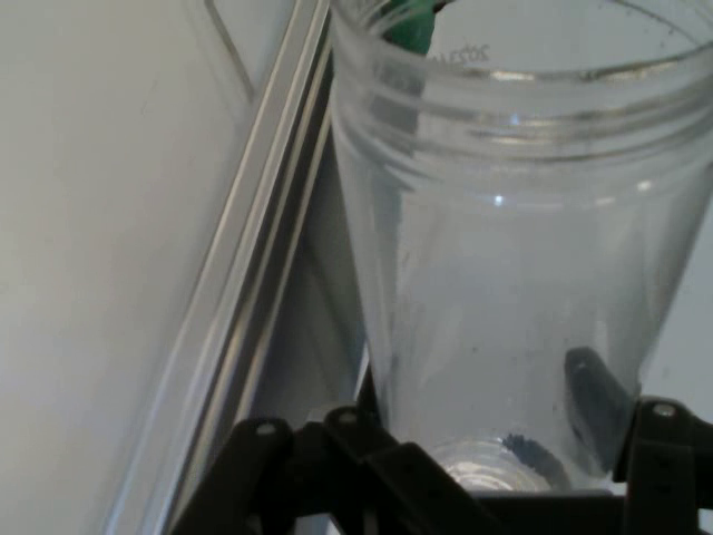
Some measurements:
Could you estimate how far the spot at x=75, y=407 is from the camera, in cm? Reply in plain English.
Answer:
Approximately 48.5 cm.
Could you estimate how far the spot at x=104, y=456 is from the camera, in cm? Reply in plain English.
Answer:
Approximately 49.3 cm.
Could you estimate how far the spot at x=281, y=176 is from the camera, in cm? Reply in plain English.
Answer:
Approximately 58.4 cm.
